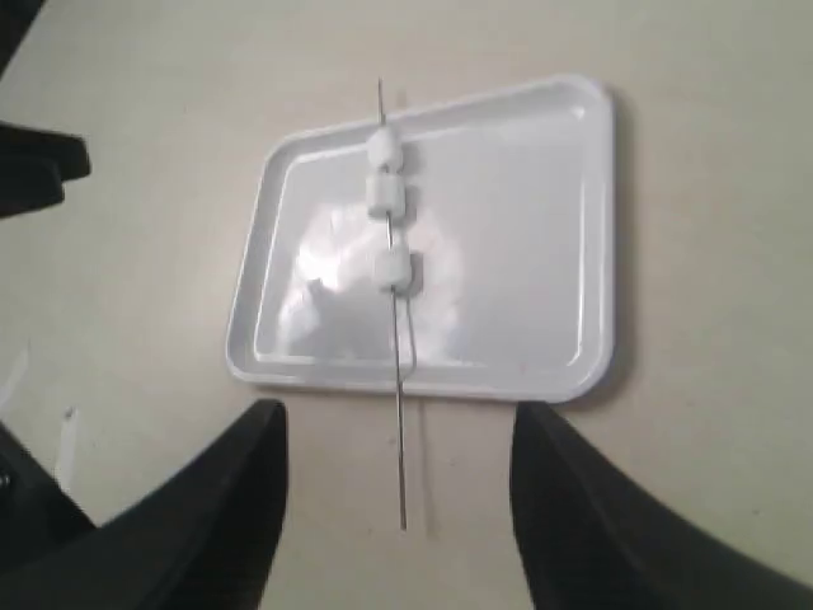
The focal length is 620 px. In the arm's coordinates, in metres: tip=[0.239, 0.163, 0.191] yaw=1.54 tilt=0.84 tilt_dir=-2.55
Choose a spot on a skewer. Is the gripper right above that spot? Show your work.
Skewer: pixel (400, 445)
Spot straight below the gripper: (639, 460)
Offset right in the picture ≈ -0.125 m
Offset up in the picture ≈ 0.005 m
Picture right, in the arm's axes = (cos(yaw), sin(yaw)) = (cos(1.54), sin(1.54)) = (0.031, 1.000)
Picture up, in the arm's axes = (-sin(yaw), cos(yaw)) = (-1.000, 0.031)
Move = offset right × picture right + offset up × picture up = -0.125 × (0.031, 1.000) + 0.005 × (-1.000, 0.031) = (-0.009, -0.125) m
Target = tip + move = (0.239, 0.163) + (-0.009, -0.125) = (0.230, 0.038) m
Length of the move = √((-0.009)² + (-0.125)²) = 0.125 m
Lined up (within 0.02 m)? 0.125 ≥ 0.02, so no
